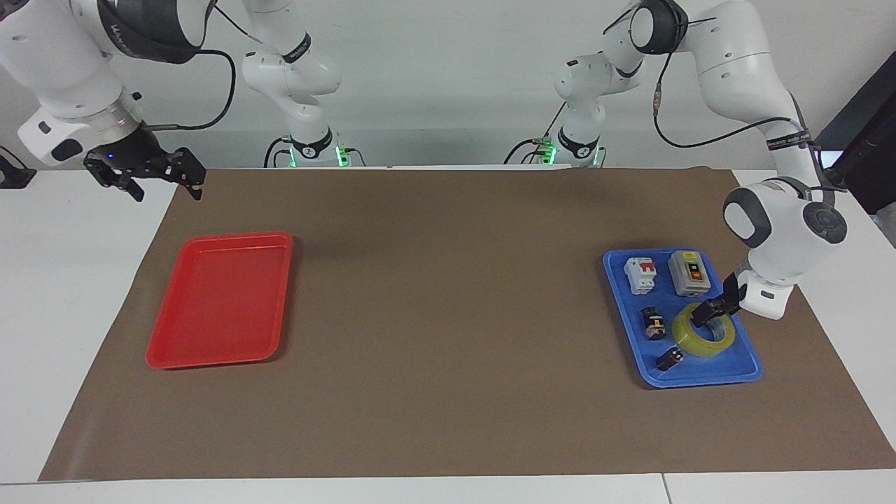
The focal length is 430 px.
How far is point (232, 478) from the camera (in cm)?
77.3
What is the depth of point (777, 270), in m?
0.72
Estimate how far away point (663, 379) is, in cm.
88.7
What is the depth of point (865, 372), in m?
0.92
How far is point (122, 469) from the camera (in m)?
0.78
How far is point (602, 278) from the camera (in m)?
1.03
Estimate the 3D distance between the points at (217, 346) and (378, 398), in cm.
36.9
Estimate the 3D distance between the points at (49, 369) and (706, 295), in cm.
142.5
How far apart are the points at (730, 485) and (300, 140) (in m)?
1.30
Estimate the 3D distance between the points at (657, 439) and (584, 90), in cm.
83.6
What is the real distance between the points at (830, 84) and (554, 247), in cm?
166.2
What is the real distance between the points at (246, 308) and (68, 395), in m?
0.35
